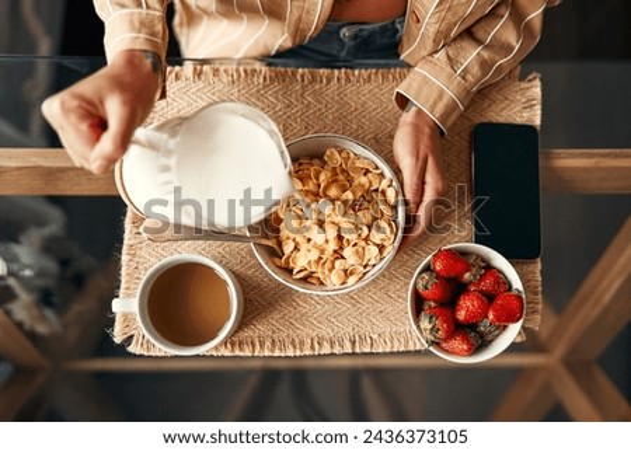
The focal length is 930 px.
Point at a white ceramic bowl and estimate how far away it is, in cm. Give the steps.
Location: (319, 152)
Edges: (316, 293), (349, 138)
Apparent span = sqrt((349 - 316)**2 + (293 - 138)**2) = 158 px
Physical span ~ 16.3 cm
Distance = focal length * physical span / apparent span = 930 * 16.3 / 158 = 95.9 cm
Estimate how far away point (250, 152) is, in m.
0.834
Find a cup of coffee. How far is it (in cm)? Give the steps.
Location: (185, 304)
Edges: (112, 309), (241, 302)
Apparent span = sqrt((241 - 112)**2 + (309 - 302)**2) = 129 px
Physical span ~ 13.4 cm
Distance = focal length * physical span / apparent span = 930 * 13.4 / 129 = 96.6 cm
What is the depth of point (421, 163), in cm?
98.0
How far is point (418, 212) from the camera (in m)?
0.980
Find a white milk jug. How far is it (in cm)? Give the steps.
Location: (208, 168)
Edges: (117, 178), (290, 160)
Apparent span = sqrt((290 - 117)**2 + (178 - 160)**2) = 174 px
Physical span ~ 15.5 cm
Distance = focal length * physical span / apparent span = 930 * 15.5 / 174 = 82.8 cm
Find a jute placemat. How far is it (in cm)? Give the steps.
Location: (365, 125)
Edges: (112, 335), (537, 79)
Apparent span = sqrt((537 - 112)**2 + (335 - 79)**2) = 496 px
Physical span ~ 53.6 cm
Distance = focal length * physical span / apparent span = 930 * 53.6 / 496 = 100.5 cm
